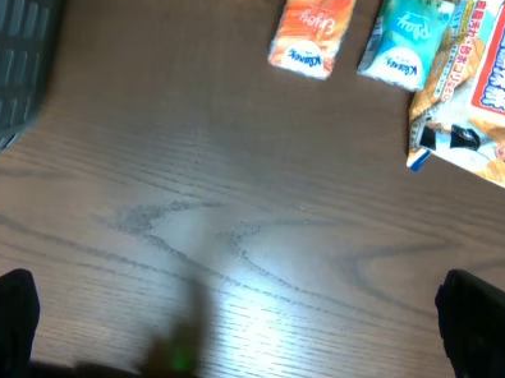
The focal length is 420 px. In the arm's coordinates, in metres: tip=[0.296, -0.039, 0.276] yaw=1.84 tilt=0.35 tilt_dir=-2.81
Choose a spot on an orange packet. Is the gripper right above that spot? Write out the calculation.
Orange packet: at (320, 5)
Going straight down, the gripper lands at: (241, 152)
Error right in the picture: about 0.062 m
Error up in the picture: about 0.123 m
Picture right, in the arm's axes = (cos(yaw), sin(yaw)) = (cos(1.84), sin(1.84)) = (-0.266, 0.964)
Picture up, in the arm's axes = (-sin(yaw), cos(yaw)) = (-0.964, -0.266)
Move = error right * picture right + error up * picture up = 0.062 * (-0.266, 0.964) + 0.123 * (-0.964, -0.266) = (-0.135, 0.027) m
New position = tip + move = (0.296, -0.039) + (-0.135, 0.027) = (0.161, -0.012) m
Length of the move = sqrt((-0.135)^2 + 0.027^2) = 0.138 m
Lined up (within 0.02 m)? 0.138 >= 0.02, so no
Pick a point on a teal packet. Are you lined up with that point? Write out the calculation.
Teal packet: at (416, 14)
Going straight down, the gripper lands at: (241, 152)
Error right in the picture: about 0.138 m
Error up in the picture: about 0.116 m
Picture right, in the arm's axes = (cos(yaw), sin(yaw)) = (cos(1.84), sin(1.84)) = (-0.266, 0.964)
Picture up, in the arm's axes = (-sin(yaw), cos(yaw)) = (-0.964, -0.266)
Move = error right * picture right + error up * picture up = 0.138 * (-0.266, 0.964) + 0.116 * (-0.964, -0.266) = (-0.149, 0.102) m
New position = tip + move = (0.296, -0.039) + (-0.149, 0.102) = (0.147, 0.063) m
Length of the move = sqrt((-0.149)^2 + 0.102^2) = 0.181 m
Lined up (within 0.02 m)? 0.181 >= 0.02, so no
